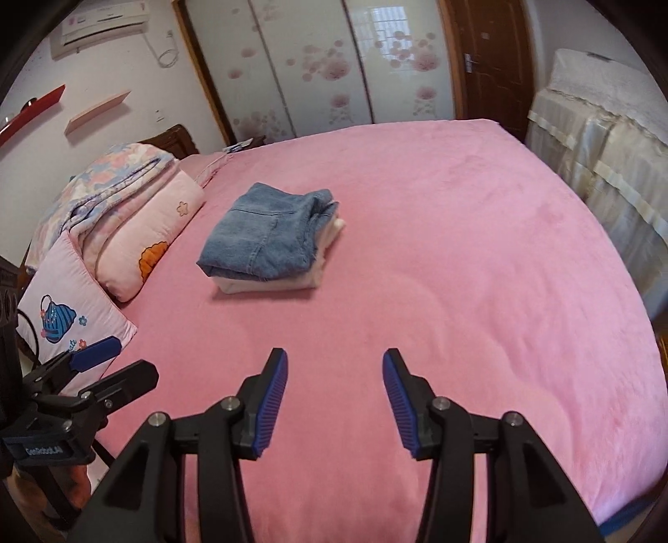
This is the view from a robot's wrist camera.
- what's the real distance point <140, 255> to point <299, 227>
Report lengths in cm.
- 62.9 centimetres
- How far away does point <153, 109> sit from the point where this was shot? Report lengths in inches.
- 45.4 inches, roughly.
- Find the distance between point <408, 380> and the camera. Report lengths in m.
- It's about 0.092 metres away.
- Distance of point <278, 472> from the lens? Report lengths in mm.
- It's 293 millimetres away.
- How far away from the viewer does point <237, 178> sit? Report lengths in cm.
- It's about 114.1 centimetres away.
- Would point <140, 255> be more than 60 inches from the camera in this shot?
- No
